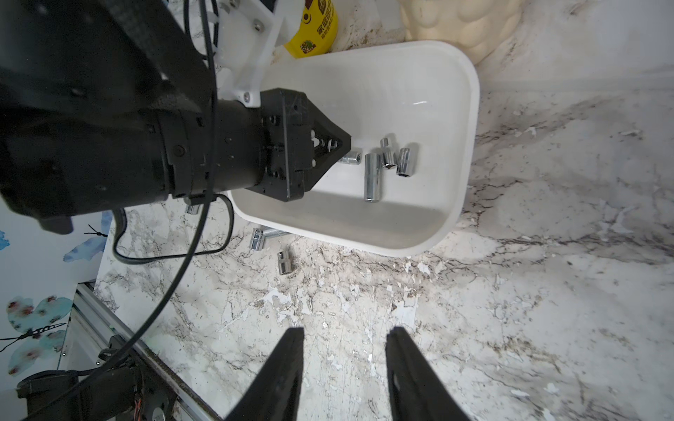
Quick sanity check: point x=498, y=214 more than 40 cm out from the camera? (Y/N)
N
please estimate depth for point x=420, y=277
Approx. 23.1 cm
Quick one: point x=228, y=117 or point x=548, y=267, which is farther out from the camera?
Point x=548, y=267
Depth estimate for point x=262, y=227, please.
Approx. 32.5 cm
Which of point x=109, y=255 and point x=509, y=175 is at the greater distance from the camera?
Point x=109, y=255
